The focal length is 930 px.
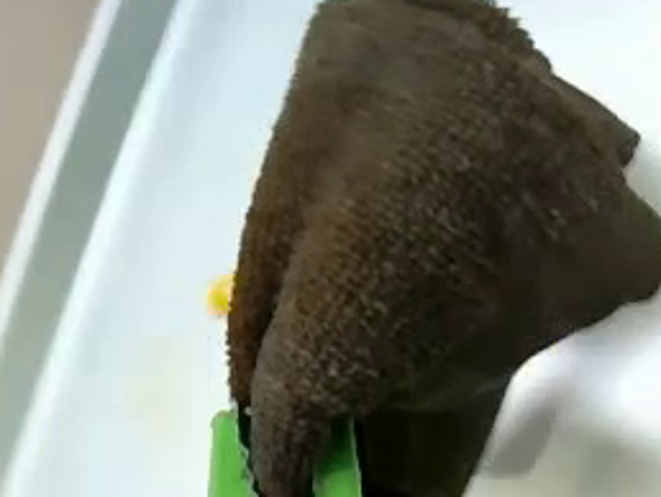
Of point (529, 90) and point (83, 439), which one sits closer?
point (529, 90)

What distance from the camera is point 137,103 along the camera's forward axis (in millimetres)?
366

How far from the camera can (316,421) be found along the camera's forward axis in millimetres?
123

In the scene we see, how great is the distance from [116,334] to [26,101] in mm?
120

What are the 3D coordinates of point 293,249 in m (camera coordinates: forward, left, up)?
(0.131, 0.005, 0.000)

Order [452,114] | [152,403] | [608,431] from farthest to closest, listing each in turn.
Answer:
[152,403] > [608,431] > [452,114]

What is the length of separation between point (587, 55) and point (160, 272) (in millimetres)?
178

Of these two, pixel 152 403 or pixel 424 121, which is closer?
pixel 424 121

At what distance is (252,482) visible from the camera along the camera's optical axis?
4.78 inches

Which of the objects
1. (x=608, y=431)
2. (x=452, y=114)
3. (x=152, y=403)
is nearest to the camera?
(x=452, y=114)

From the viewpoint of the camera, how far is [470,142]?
119 millimetres

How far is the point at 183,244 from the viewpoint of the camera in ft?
1.165

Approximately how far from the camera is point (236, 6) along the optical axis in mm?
356

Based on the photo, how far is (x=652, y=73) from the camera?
0.285m

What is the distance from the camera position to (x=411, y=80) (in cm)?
12.2

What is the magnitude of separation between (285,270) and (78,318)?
0.857 ft

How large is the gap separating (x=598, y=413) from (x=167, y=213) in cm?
17.8

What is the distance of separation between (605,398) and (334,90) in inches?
7.49

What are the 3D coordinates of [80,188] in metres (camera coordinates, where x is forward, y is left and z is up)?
(0.362, 0.099, 0.023)

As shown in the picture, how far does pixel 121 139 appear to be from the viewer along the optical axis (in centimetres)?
36.7

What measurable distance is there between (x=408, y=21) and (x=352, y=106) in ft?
0.047

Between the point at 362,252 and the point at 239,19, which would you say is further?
the point at 239,19

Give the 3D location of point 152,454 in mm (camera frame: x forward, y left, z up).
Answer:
(352, 68, -80)
